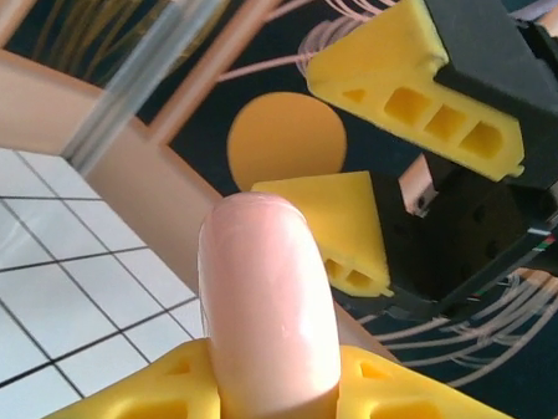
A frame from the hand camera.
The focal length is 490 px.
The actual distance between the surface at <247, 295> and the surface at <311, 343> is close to 1 cm.
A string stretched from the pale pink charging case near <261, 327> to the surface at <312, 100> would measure 67 cm.
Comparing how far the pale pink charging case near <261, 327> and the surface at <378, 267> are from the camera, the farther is the surface at <378, 267>.
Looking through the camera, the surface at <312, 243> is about 8 cm away.
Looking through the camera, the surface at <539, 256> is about 18 cm away.
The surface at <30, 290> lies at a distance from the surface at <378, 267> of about 36 cm.
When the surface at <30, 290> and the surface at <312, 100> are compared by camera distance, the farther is the surface at <312, 100>.
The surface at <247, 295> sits 7 cm from the camera.
